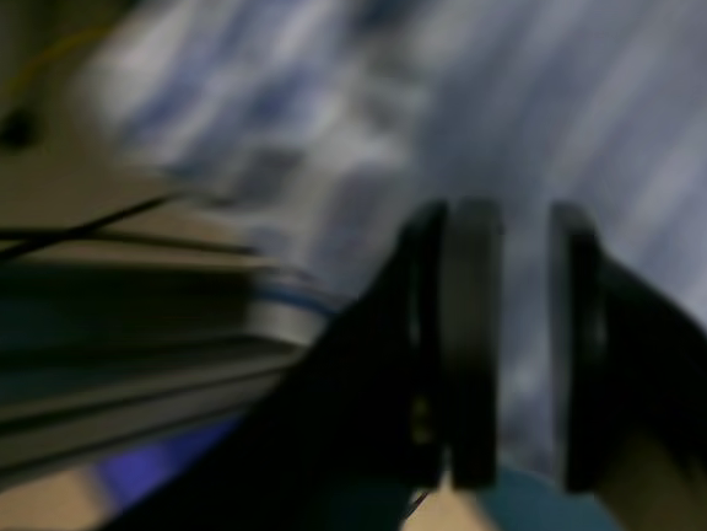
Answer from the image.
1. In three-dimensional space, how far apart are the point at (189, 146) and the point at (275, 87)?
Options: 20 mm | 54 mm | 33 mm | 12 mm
33 mm
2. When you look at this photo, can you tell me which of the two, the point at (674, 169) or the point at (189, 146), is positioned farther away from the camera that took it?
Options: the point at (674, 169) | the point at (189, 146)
the point at (189, 146)
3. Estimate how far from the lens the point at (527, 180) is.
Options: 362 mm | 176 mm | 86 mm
176 mm
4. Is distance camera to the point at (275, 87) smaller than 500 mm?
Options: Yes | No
Yes
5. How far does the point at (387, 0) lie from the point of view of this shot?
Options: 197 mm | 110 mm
197 mm
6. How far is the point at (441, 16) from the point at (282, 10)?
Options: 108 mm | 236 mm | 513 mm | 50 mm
50 mm
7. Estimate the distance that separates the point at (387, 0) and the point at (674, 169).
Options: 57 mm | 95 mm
95 mm
